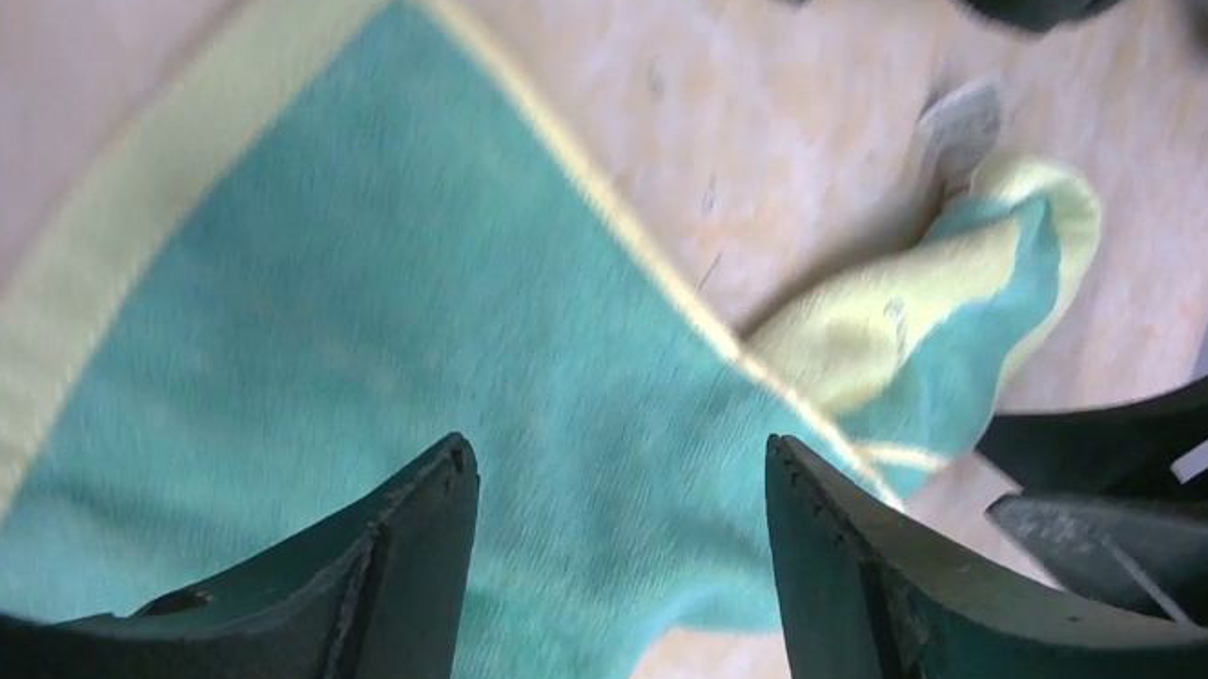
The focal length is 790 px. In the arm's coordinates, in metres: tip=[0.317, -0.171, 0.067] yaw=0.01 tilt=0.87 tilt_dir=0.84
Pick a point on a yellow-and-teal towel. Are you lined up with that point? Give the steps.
Yellow-and-teal towel: pixel (381, 281)
Where the gripper would land, going straight down: (477, 385)
Gap right in the picture ~ -0.023 m
Gap up in the picture ~ 0.028 m
Picture right, in the arm's axes = (cos(yaw), sin(yaw)) = (cos(0.01), sin(0.01)) = (1.000, 0.010)
Picture up, in the arm's axes = (-sin(yaw), cos(yaw)) = (-0.010, 1.000)
Move = gap right * picture right + gap up * picture up = -0.023 * (1.000, 0.010) + 0.028 * (-0.010, 1.000) = (-0.023, 0.028) m
New position = tip + move = (0.317, -0.171) + (-0.023, 0.028) = (0.294, -0.143) m
Distance to move = sqrt((-0.023)**2 + 0.028**2) = 0.036 m
Lined up (within 0.02 m)? 0.036 >= 0.02, so no
